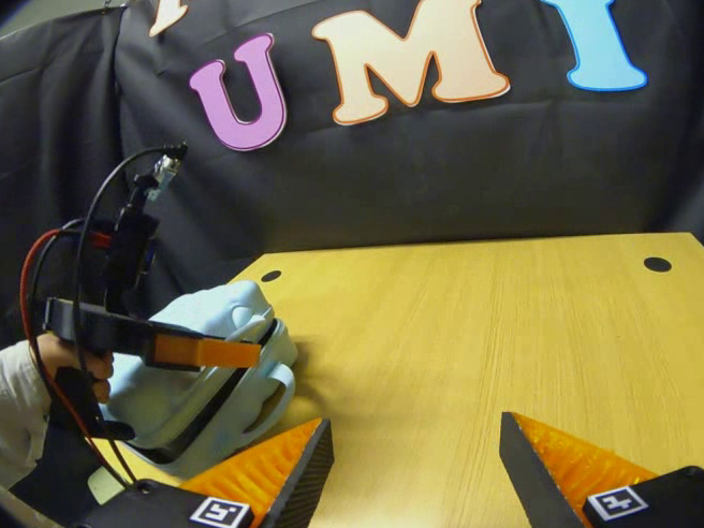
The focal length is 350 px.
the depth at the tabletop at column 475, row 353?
0.422 metres
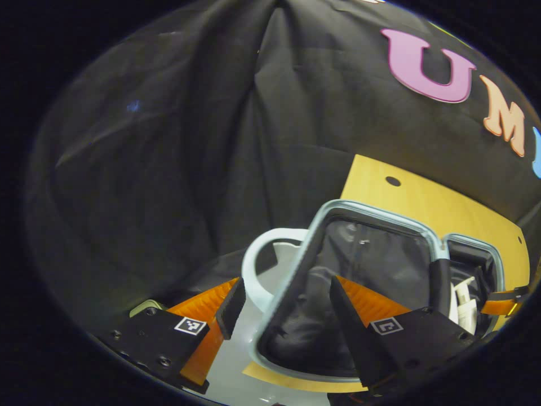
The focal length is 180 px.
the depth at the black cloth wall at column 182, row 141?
0.419 metres
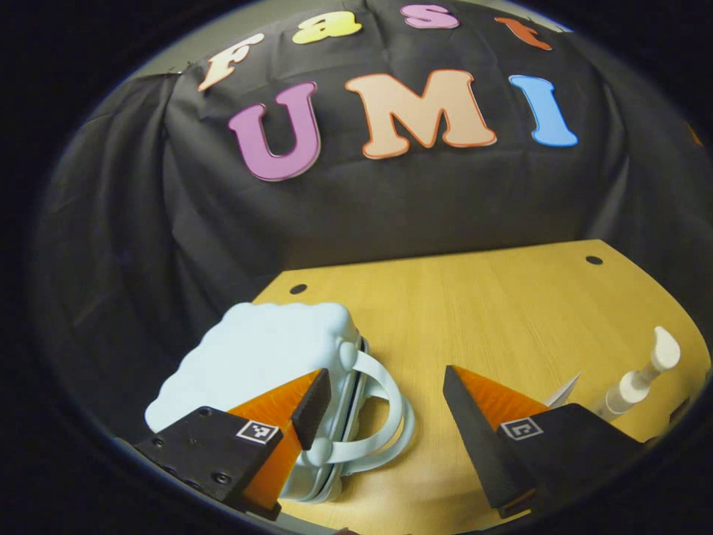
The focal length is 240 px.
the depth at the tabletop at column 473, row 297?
0.482 metres
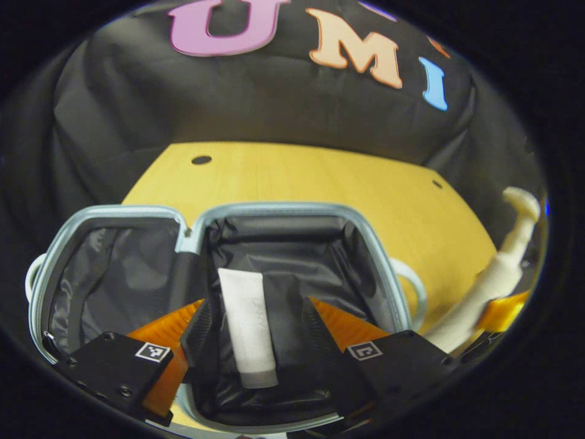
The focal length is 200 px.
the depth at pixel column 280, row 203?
0.257 metres
